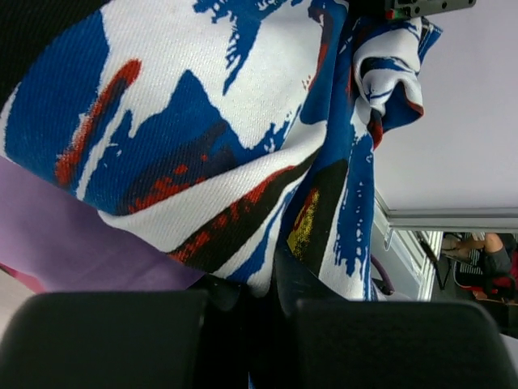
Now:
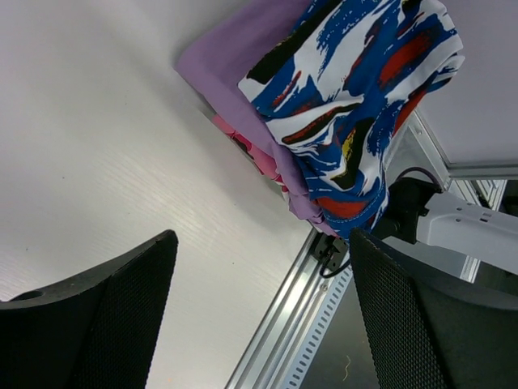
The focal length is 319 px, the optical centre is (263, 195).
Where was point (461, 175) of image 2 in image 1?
[401, 225]
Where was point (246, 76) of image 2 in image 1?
out of view
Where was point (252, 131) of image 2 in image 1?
out of view
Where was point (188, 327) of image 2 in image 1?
out of view
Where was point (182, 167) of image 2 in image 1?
out of view
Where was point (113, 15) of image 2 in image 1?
out of view
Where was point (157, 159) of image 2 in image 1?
out of view
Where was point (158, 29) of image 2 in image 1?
out of view
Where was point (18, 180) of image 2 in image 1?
out of view
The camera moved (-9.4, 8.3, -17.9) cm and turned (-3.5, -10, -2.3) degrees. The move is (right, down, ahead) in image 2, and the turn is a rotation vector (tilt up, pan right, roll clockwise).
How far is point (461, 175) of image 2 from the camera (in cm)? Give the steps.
Same point in image 1: (401, 225)
Lens distortion: small
Without the rotation = (401, 225) rotated by (3.5, 10, 2.3) degrees = (471, 215)
Parallax in y = 215 - 175 = 40 px
Pixels from centre = 215 - 195 = 20 px
Depth = (focal length * move down - pixels from centre * move ahead) / parallax = (319 * 8.3 - 20 * (-17.9)) / 40 = (2647.7 - (-358)) / 40 = 3005.7 / 40 = 75.1 cm
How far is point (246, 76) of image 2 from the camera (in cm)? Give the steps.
Same point in image 1: out of view, so can't triangulate
Depth by eye ~ 28.0 cm
